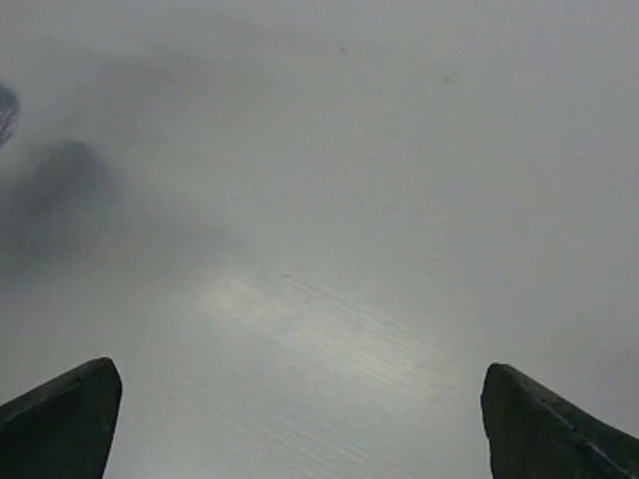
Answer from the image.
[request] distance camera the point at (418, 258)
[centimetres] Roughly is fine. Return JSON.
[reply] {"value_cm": 43}
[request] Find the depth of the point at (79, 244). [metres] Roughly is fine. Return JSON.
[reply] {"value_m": 0.51}
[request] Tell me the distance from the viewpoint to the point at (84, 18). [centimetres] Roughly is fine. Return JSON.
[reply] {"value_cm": 59}
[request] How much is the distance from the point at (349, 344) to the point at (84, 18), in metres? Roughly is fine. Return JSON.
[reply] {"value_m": 0.38}
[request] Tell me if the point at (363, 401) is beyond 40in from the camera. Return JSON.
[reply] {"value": false}
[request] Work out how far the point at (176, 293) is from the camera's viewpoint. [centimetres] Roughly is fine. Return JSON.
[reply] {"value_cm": 47}
